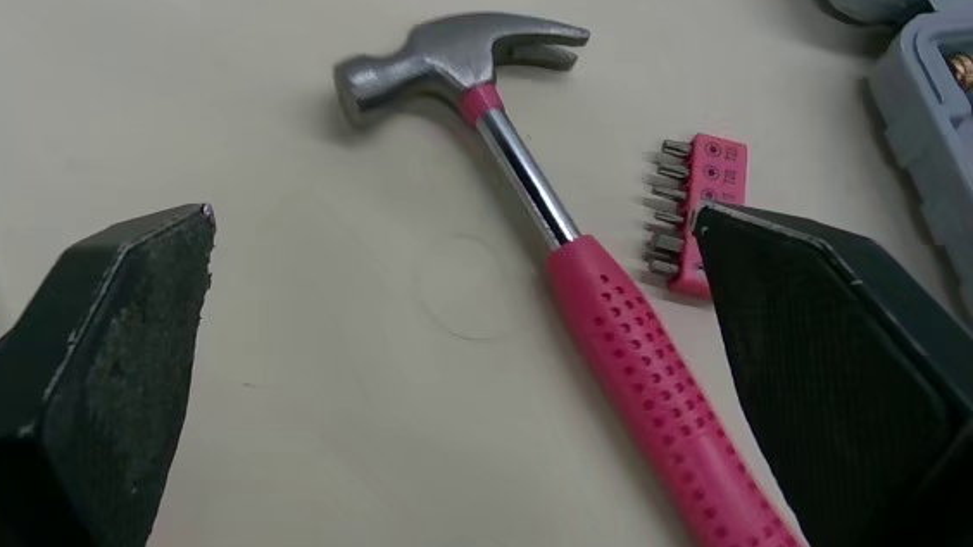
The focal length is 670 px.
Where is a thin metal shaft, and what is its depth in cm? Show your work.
Location: (508, 147)
Endpoints: (485, 112), (567, 243)
Apparent span = √((567 - 485)² + (243 - 112)²) = 155 px
Physical span ≈ 4.4 cm
Distance = focal length × physical span / apparent span = 670 × 4.4 / 155 = 19.0 cm
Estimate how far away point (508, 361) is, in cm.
17.0
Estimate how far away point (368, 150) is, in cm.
19.1
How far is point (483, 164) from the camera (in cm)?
19.2
